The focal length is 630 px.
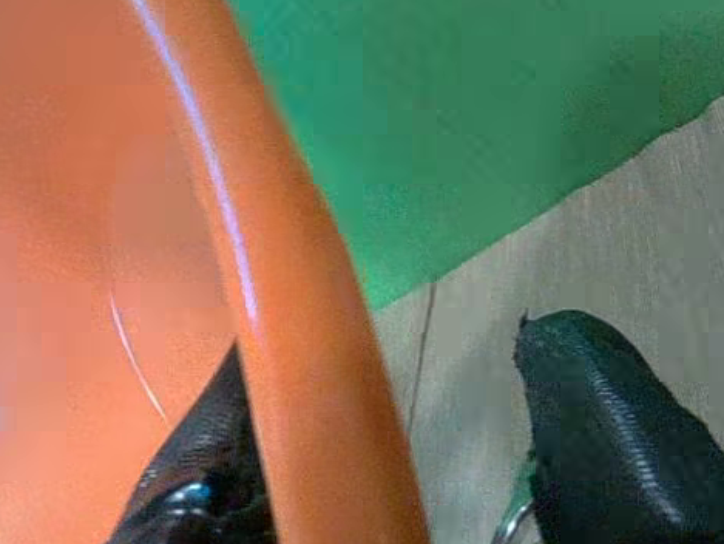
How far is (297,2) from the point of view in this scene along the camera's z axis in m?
0.308

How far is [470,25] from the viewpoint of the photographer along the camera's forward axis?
0.296m

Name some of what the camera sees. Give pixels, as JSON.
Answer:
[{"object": "bowl", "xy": [23, 198]}]

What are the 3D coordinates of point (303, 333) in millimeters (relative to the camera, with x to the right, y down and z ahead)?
(-6, 6, 61)

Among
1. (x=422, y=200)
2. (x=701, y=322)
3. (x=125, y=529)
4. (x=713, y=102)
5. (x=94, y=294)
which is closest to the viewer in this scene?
(x=125, y=529)

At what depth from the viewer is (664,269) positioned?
0.923 ft

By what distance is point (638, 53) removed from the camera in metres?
0.288

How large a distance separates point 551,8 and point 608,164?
9.9 cm

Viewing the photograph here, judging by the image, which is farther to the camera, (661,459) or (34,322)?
(34,322)

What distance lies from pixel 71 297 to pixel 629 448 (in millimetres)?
152

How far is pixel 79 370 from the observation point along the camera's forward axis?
175mm

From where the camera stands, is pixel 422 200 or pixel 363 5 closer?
pixel 363 5

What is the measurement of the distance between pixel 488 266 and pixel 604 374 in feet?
1.064

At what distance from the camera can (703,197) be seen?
284 millimetres

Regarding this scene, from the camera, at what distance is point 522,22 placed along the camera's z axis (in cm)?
28.9

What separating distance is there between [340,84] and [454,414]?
0.624 feet

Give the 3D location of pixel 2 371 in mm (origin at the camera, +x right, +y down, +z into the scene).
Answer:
(-104, 29, 180)

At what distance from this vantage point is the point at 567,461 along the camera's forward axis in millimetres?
78
